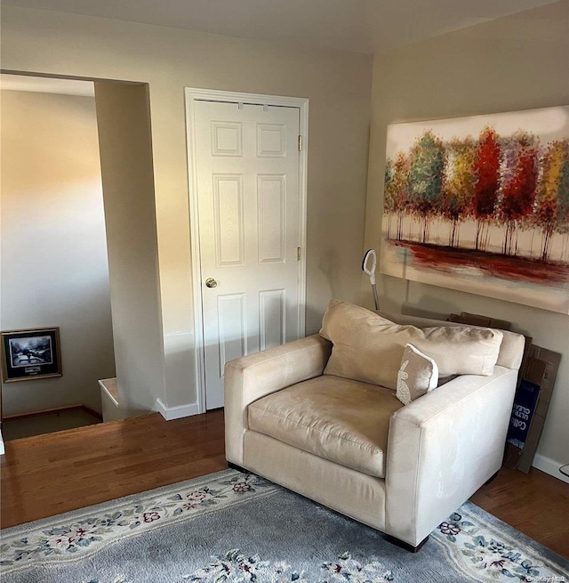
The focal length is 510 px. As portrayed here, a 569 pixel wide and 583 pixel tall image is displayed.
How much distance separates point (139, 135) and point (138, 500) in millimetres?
2135

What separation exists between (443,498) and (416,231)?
5.63 ft

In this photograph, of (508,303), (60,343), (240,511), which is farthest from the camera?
(60,343)

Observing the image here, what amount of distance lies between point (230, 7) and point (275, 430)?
209cm

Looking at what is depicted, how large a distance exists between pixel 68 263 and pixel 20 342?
999 millimetres

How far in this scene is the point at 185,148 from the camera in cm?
309

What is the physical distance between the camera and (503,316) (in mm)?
2875

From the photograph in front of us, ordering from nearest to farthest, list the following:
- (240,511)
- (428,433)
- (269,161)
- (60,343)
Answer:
(428,433) < (240,511) < (269,161) < (60,343)

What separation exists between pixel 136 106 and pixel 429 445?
2590 millimetres

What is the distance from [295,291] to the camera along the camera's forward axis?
3.66 meters

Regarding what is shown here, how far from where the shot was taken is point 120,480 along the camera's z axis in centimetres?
263

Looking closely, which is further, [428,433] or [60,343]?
[60,343]

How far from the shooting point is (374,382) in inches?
104

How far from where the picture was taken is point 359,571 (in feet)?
6.59

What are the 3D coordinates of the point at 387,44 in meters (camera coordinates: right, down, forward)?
(0.66, -1.58, 3.30)

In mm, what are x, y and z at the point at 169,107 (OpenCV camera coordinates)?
(-673, -1076, 3004)

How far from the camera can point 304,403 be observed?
8.08ft

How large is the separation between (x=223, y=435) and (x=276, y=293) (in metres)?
1.03

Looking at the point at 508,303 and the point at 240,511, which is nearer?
the point at 240,511

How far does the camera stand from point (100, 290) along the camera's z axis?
19.2ft

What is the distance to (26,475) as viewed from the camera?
8.71ft

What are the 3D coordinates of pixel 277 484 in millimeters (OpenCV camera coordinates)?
(-33, 965, 2570)

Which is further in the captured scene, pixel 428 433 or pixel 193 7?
pixel 193 7
